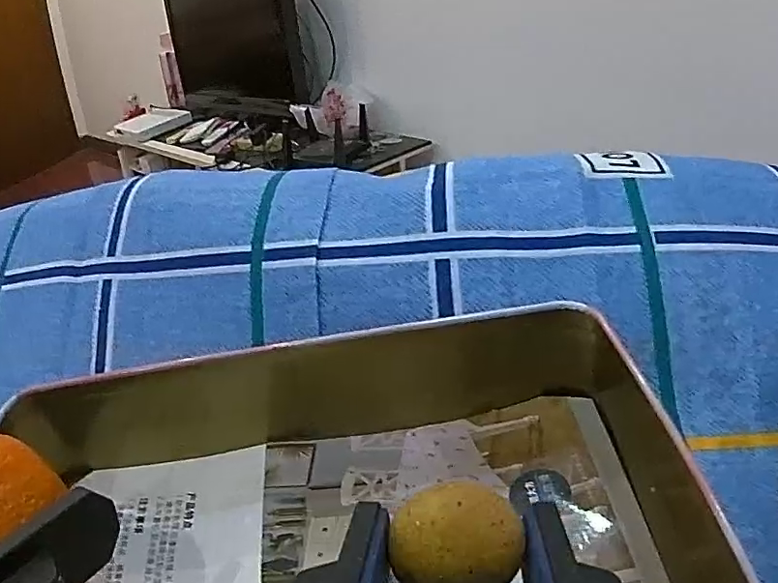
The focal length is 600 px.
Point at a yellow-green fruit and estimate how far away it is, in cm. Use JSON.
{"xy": [456, 540], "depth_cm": 10.6}
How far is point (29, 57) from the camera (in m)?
2.985
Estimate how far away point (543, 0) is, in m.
1.050
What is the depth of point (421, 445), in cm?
20.0
